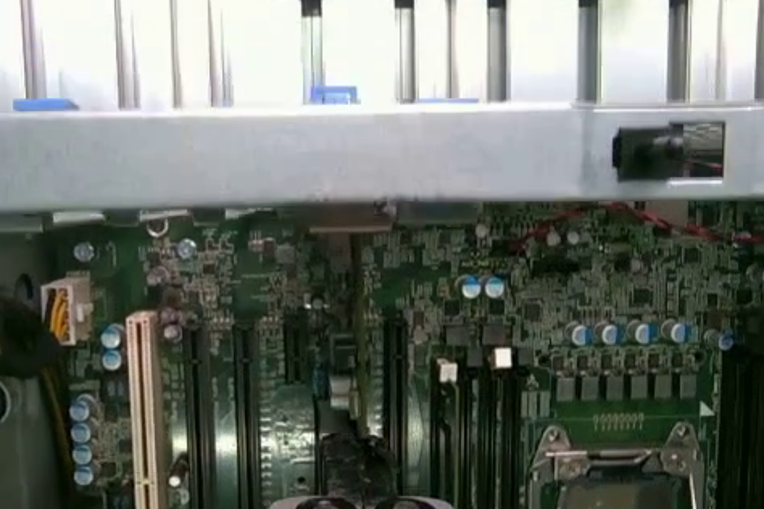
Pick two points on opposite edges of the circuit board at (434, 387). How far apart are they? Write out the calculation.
Actual span ≈ 27.1 cm
Edge pixels: (71, 387), (718, 387)
Apparent span = 718 - 71 = 647 px
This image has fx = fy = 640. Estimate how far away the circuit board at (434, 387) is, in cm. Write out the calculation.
Depth = focal length × actual span / apparent span = 640 × 27.1 / 647 = 26.8 cm
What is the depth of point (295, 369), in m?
0.261
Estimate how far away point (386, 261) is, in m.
0.259
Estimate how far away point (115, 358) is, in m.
0.253
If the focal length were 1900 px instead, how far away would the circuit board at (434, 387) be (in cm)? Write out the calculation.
Depth = focal length × actual span / apparent span = 1900 × 27.1 / 647 = 79.6 cm
